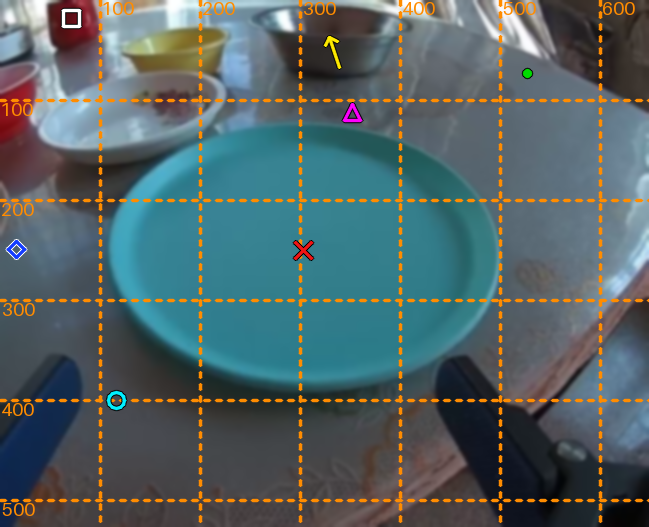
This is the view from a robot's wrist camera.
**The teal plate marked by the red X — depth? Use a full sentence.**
The camera's distance to the teal plate marked by the red X comes out to 21.9 cm.

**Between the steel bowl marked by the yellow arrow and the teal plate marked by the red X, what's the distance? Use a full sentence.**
The distance from the steel bowl marked by the yellow arrow to the teal plate marked by the red X is 24.9 cm.

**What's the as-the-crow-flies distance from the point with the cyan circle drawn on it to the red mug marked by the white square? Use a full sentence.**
A string stretched from the point with the cyan circle drawn on it to the red mug marked by the white square would measure 64.5 cm.

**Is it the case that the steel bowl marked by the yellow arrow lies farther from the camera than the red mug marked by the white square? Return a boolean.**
false

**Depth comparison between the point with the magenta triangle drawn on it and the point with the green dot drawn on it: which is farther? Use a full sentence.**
Between the point with the magenta triangle drawn on it and the point with the green dot drawn on it, the object deeper in the scene is the point with the green dot drawn on it.

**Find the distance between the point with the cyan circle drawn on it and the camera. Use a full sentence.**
The camera is separated from the point with the cyan circle drawn on it by 15.1 cm.

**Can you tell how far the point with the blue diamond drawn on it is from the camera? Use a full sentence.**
The camera is separated from the point with the blue diamond drawn on it by 20.6 cm.

